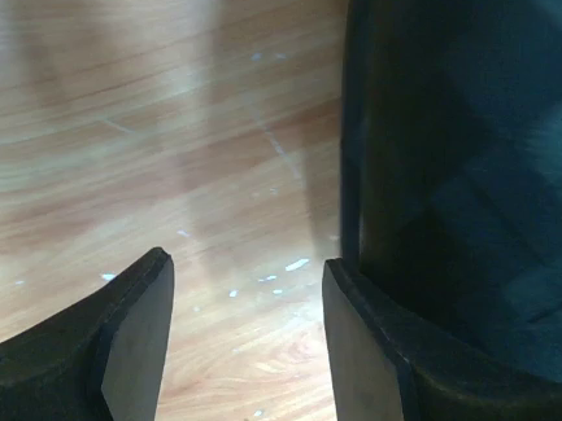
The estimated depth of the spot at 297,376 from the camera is 0.249 metres.
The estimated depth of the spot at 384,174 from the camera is 0.141 metres.
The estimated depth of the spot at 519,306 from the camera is 0.128 metres.
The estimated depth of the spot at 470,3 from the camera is 0.125 metres.
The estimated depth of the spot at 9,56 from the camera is 0.146 metres.
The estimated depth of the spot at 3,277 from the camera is 0.177 metres.
